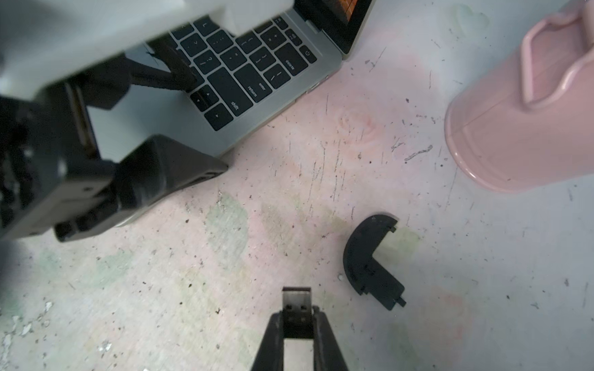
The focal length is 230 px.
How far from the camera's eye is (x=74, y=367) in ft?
0.454

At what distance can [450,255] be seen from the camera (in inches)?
6.78

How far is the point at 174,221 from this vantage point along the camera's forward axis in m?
0.164

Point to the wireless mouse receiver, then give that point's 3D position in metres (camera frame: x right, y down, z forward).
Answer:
(296, 306), at (0.000, 0.047, 0.094)

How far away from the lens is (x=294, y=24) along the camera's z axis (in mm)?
205

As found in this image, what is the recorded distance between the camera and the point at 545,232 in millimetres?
182

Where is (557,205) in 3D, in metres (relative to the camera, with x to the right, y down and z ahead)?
(0.210, 0.015, 0.188)

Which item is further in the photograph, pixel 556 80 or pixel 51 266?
pixel 51 266

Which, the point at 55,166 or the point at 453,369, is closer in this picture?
the point at 55,166

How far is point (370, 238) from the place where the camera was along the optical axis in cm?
17.0

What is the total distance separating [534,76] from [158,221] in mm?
246

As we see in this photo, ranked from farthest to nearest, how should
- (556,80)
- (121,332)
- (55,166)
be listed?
(121,332) > (556,80) > (55,166)

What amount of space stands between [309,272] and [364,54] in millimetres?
182

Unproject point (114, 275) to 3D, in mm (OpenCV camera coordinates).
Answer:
(-125, 57, 153)

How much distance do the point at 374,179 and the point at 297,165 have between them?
6.2 cm

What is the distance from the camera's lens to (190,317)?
15.0cm

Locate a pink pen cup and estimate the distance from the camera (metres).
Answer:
(527, 104), 0.134 metres

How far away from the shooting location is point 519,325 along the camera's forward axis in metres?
0.163

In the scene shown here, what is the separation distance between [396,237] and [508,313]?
9.2cm
